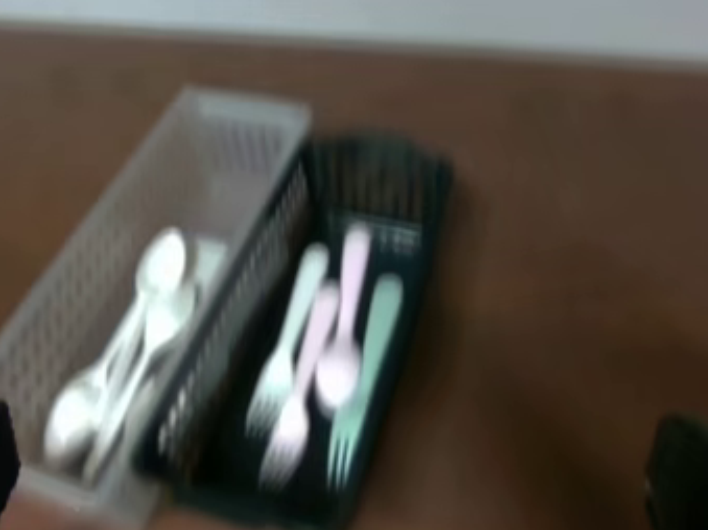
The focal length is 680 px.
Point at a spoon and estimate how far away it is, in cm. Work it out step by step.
Position in the image: (161, 270)
Endpoints: (50, 459), (181, 233)
Apparent size = sqrt((181 - 50)^2 + (459 - 233)^2) = 261 px
Real size ≈ 19.5 cm
Depth = focal length * real size / apparent size = 680 * 19.5 / 261 = 50.8 cm
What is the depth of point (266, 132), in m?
0.58
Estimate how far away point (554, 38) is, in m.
0.71
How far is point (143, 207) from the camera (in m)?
0.56
